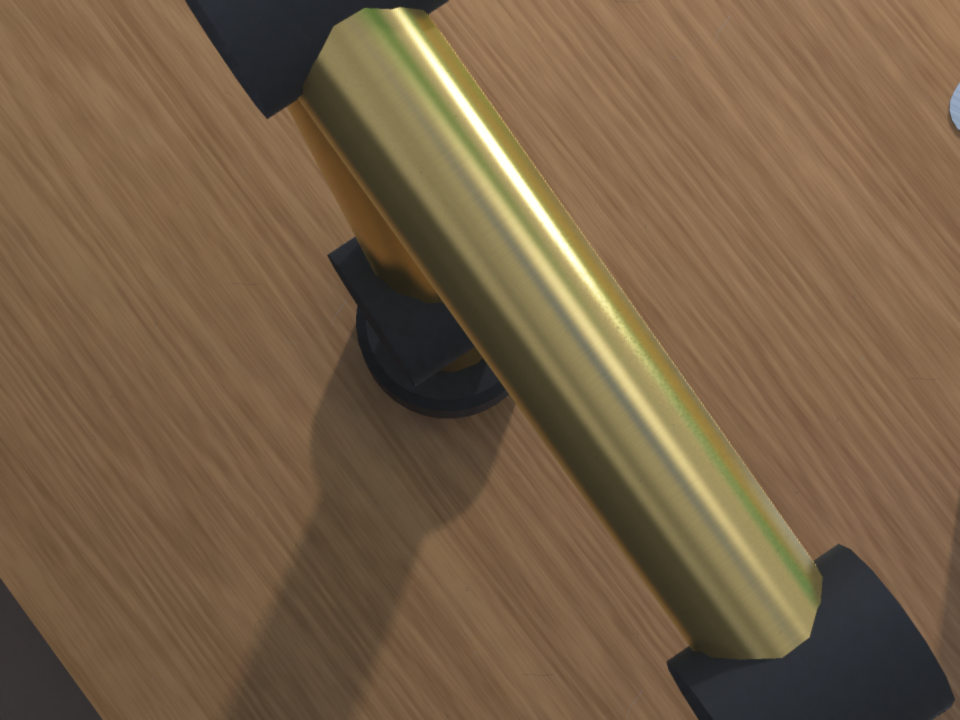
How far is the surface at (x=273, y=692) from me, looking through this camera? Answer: 86.1 cm.
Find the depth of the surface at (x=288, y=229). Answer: 88.5 cm.
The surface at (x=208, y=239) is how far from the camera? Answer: 88.5 cm.
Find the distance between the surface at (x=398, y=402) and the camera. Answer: 86.7 cm.
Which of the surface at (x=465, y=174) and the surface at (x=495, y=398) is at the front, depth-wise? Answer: The surface at (x=465, y=174).
